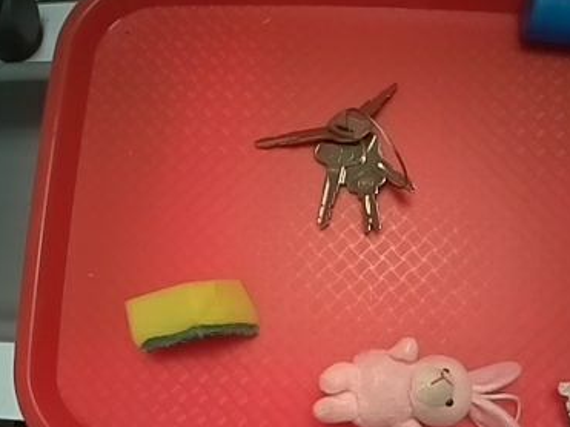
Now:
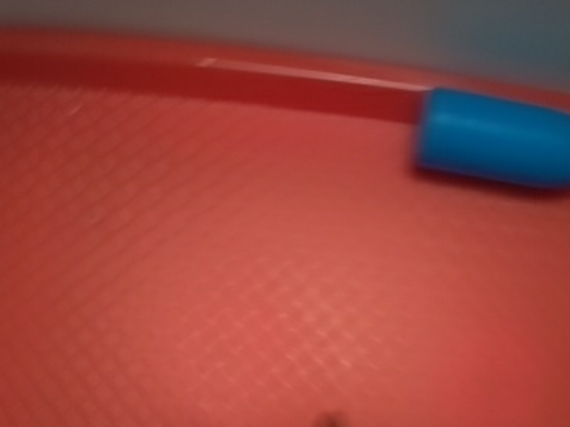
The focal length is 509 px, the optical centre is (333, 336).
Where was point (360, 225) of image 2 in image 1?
[486, 85]
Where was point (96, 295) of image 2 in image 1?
[298, 149]
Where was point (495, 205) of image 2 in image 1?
out of view
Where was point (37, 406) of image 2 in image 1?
[263, 229]
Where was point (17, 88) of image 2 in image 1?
[219, 8]
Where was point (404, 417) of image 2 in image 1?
[532, 220]
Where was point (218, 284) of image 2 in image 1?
[387, 134]
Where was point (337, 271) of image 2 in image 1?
[472, 119]
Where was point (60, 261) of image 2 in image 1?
[269, 127]
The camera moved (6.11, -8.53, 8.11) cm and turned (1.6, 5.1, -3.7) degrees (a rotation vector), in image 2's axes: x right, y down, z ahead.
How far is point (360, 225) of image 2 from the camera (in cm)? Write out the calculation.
Same point in image 1: (486, 85)
Lens distortion: too large to triangulate
Depth by eye ≈ 22.4 cm
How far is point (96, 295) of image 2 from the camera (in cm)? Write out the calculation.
Same point in image 1: (298, 149)
Lens distortion: small
With the camera's turn undone = (298, 149) rotated by (-1.6, -5.1, 3.7) degrees = (264, 160)
Disparity in x = 264 - 96 = 168 px
Pixels from centre = 264 - 333 = -69 px
Depth = (focal length × move right - pixels from centre × move ahead) / disparity = (509 × 6.11 - (-69) × 8.11) / 168 = (3109.99 - (-559.59)) / 168 = 3669.58 / 168 = 21.8 cm
